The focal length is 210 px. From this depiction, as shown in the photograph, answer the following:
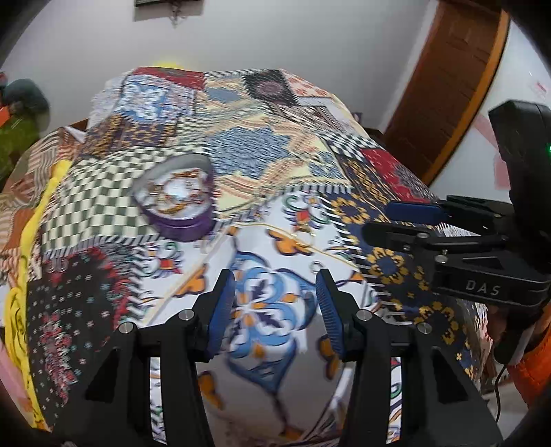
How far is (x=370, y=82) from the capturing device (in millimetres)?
1469

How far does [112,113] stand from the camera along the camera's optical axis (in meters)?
0.31

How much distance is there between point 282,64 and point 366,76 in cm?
78.7

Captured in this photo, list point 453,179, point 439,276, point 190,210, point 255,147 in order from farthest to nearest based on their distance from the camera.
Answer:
point 453,179
point 255,147
point 190,210
point 439,276

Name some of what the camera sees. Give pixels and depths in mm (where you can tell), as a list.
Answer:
- purple heart-shaped jewelry box [175,201]: 197 mm
- thin gold chain [292,231]
- small ring [316,265]

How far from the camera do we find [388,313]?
5.14 inches

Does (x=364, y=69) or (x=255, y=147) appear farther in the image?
(x=364, y=69)

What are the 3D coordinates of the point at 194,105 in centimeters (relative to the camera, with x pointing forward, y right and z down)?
(45.7, -20.9, -29.9)

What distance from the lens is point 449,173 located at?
2.937 ft

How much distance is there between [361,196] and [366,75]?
1820 mm

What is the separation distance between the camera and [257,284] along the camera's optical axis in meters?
0.15

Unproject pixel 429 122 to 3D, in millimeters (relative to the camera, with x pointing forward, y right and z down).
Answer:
(1373, 1373, -890)

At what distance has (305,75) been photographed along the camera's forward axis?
1.30 m

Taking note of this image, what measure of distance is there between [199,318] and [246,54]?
1.49 metres

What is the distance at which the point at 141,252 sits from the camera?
0.18 m

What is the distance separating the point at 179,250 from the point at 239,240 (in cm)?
6.1

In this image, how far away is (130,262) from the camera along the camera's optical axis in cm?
16.5

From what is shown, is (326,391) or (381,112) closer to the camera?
(326,391)
